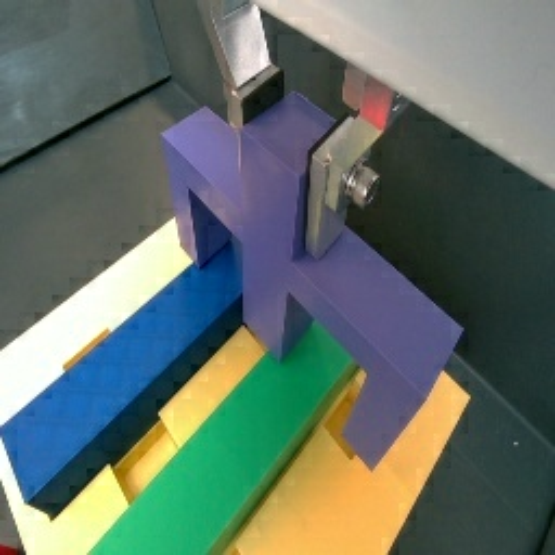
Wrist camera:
Seen from the camera, point (x=246, y=311) lies at a depth of 20 cm.
distance from point (x=328, y=120) to point (x=70, y=456) is roughly 17 cm
Point (x=113, y=356) sits 19 cm from the camera.
Of point (x=70, y=456) and point (x=324, y=287), nearest the camera position is point (x=324, y=287).
Point (x=269, y=66) sits 13 cm from the camera.
The actual distance between point (x=246, y=311) and point (x=393, y=408) is close to 9 cm.
